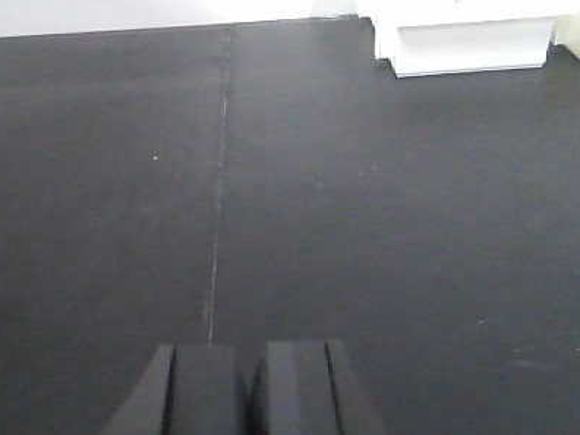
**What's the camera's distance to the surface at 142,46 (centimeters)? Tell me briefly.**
Measured from the camera, the surface at 142,46 is 76.9 cm away.

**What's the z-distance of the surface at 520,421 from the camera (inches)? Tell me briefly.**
In camera coordinates, the surface at 520,421 has a depth of 12.2 in.

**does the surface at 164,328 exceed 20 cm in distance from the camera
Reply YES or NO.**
YES.

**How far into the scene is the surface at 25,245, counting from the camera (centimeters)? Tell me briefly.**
The surface at 25,245 is at a depth of 44.0 cm.

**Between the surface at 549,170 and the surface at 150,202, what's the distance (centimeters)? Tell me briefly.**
From the surface at 549,170 to the surface at 150,202 it is 26.7 cm.

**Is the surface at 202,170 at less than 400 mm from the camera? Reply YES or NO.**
NO.

